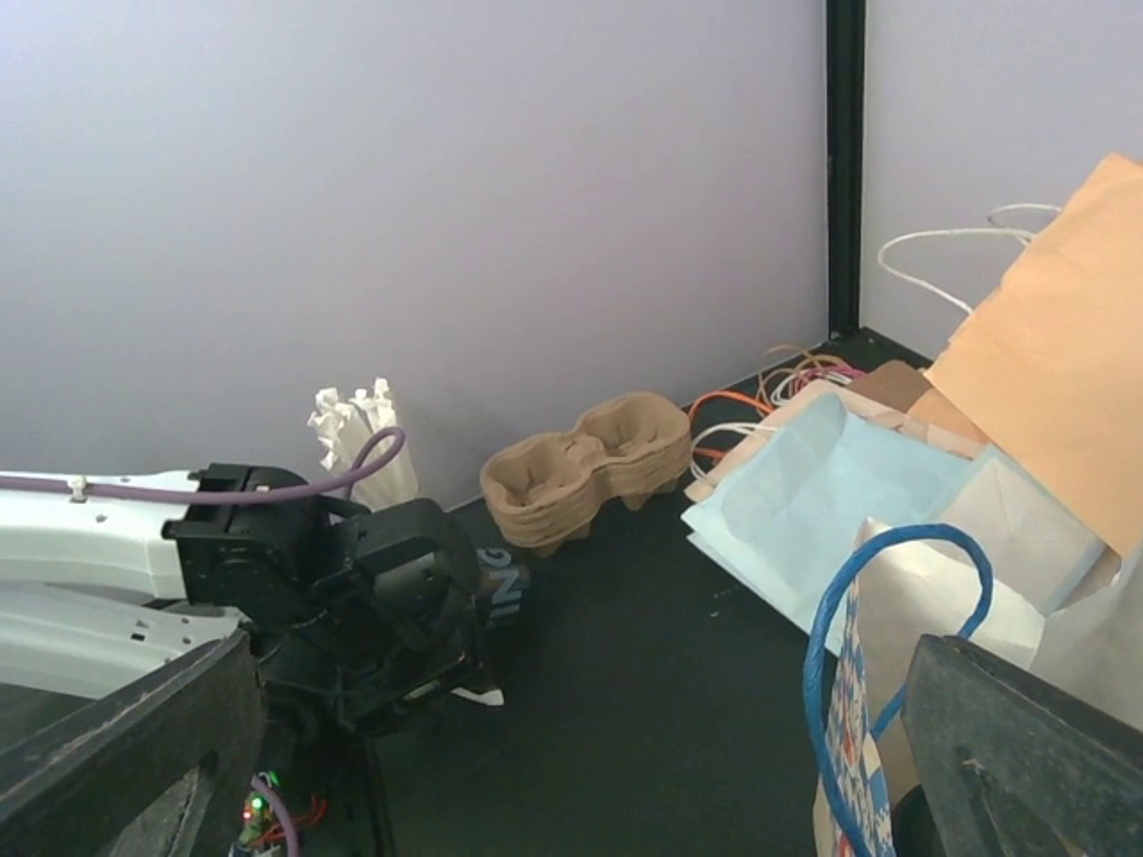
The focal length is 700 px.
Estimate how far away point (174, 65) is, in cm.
55.9
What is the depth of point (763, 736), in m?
0.516
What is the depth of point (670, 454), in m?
0.690
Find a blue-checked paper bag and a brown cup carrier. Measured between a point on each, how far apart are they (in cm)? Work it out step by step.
Blue-checked paper bag: at (850, 745), depth ≈ 25.3 cm
Brown cup carrier: at (625, 454), depth ≈ 73.3 cm
Gap across the image ≈ 9.9 cm
Depth gap = 73.3 − 25.3 = 48.0 cm
Distance = √(gap across the image² + depth gap²) = √(9.9² + 48.0²) = 49.0 cm
